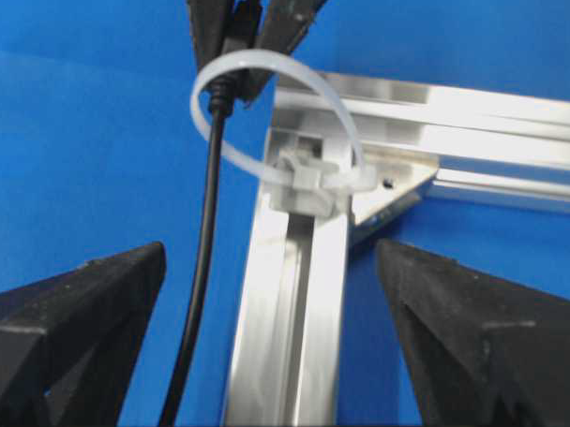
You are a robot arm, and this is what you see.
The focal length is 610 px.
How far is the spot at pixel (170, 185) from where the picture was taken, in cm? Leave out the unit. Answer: 21.7
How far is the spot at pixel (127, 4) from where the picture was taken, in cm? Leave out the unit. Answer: 25.9
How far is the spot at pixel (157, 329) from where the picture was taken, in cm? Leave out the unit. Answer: 19.1
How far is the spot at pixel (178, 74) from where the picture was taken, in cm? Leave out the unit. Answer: 24.2
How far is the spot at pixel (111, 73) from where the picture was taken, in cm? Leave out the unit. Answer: 24.0
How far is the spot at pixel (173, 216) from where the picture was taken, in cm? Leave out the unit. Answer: 21.1
